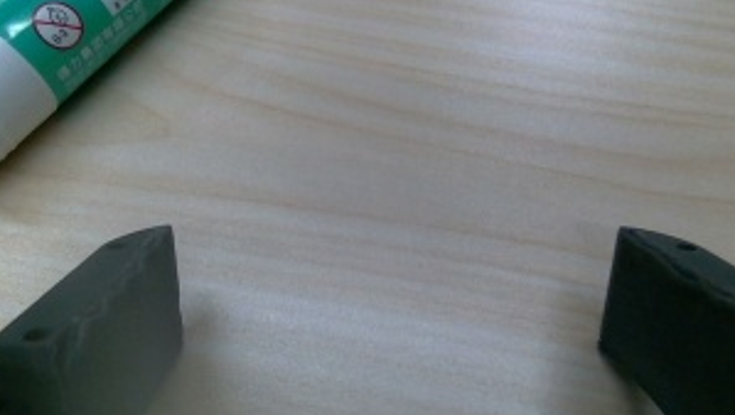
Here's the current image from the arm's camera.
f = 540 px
Which lies at a shorter distance from the camera: the point at column 207, row 327 or the point at column 158, row 47? Answer: point at column 207, row 327
Which lies at a shorter distance from the camera: the point at column 463, row 254 or the point at column 465, row 50? Answer: point at column 463, row 254
Which lies at a shorter distance from the camera: the glue stick at column 60, row 6 or the point at column 495, row 15? Answer: glue stick at column 60, row 6
Which lies at a shorter distance from the camera: the point at column 704, row 50 or the point at column 308, row 202? Answer: point at column 308, row 202
Compute the norm of the vector from the point at column 207, row 327 to the glue stick at column 60, row 6. (Unit: centimetres) Number only. Answer: 7.5
